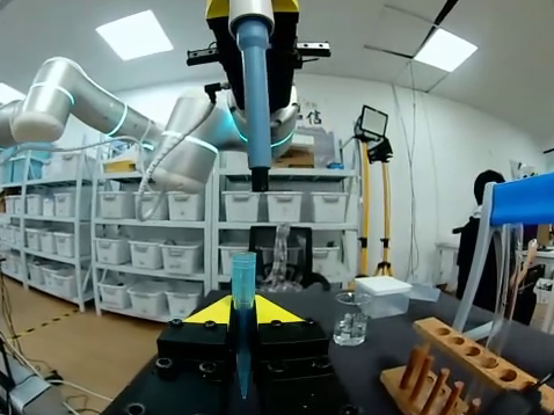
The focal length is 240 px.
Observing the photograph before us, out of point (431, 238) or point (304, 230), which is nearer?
point (304, 230)

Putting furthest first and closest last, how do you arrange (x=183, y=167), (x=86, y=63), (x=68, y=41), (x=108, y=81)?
(x=108, y=81) → (x=86, y=63) → (x=68, y=41) → (x=183, y=167)

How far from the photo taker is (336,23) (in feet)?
5.42

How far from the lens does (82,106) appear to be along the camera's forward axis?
39.0cm

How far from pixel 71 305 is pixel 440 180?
4371 millimetres

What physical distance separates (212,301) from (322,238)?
69.48 inches

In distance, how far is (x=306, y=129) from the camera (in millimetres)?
2430

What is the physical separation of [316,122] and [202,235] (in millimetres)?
1629

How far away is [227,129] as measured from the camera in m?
0.37

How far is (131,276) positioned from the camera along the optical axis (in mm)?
2090

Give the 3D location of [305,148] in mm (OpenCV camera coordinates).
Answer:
(257, -514, 2113)

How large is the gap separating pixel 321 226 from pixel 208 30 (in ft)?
6.45

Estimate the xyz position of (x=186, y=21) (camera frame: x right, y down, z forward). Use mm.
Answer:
(-716, -1616, 1547)

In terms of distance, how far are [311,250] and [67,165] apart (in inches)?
95.70

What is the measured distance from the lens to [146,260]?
5.748ft

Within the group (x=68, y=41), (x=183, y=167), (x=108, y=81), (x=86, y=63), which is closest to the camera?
(x=183, y=167)

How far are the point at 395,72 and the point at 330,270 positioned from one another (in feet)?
7.53

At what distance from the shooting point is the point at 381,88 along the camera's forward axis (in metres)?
2.51

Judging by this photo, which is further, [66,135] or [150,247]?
[66,135]

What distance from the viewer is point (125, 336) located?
1.46 m

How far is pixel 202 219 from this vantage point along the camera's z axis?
189.5cm

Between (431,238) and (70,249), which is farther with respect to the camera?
(431,238)

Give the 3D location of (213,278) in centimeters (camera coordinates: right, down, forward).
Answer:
(-47.9, 55.3, 179.0)
